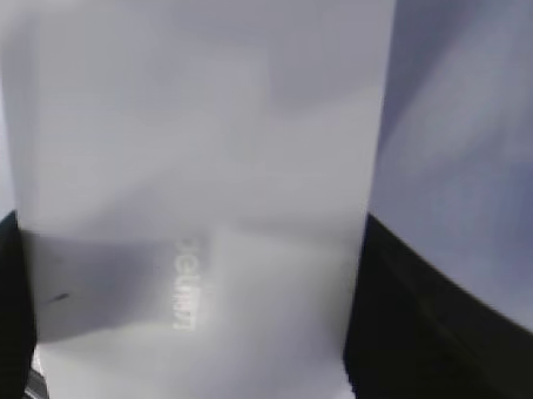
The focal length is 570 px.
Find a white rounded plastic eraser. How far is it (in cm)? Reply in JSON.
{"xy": [194, 20], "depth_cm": 9.1}
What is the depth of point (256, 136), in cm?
9.7
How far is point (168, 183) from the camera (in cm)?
10.1
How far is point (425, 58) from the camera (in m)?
0.126
